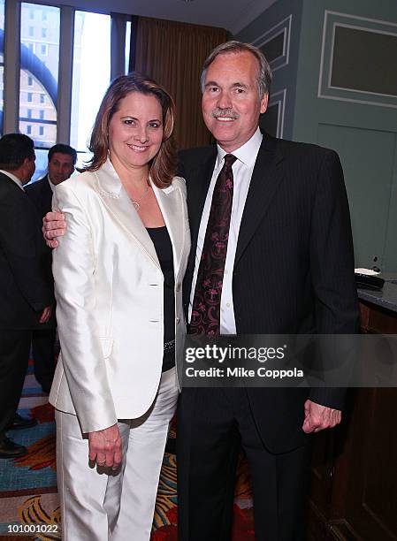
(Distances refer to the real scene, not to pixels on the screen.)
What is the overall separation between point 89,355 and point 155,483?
0.61 m

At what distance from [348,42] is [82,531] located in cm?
446

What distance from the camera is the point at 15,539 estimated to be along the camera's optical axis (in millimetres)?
2156

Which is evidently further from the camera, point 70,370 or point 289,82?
point 289,82

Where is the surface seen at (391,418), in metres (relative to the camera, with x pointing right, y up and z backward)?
(0.68, -0.52, -1.81)

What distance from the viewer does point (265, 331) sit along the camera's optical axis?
1588mm

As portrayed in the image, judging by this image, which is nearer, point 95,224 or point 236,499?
point 95,224

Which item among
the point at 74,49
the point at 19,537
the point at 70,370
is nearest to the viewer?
the point at 70,370

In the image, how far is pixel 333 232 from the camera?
5.00 ft

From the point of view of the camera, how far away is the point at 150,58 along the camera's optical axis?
6.11 metres

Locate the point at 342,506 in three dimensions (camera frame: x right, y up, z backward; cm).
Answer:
(58, -94, -205)

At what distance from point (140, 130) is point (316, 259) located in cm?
68

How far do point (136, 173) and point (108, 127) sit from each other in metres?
0.17

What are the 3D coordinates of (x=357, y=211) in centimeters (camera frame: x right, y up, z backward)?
(152, 56, -491)

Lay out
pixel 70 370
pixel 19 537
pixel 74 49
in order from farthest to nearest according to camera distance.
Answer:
pixel 74 49
pixel 19 537
pixel 70 370

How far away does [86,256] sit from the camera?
4.68 feet

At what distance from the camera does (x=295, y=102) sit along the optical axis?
454cm

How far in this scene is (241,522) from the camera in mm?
2324

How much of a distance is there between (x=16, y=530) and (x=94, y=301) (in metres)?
1.39

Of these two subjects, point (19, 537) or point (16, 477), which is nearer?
point (19, 537)

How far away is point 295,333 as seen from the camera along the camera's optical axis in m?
1.63

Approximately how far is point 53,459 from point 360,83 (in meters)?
4.00

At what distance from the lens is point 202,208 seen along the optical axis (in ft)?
5.75
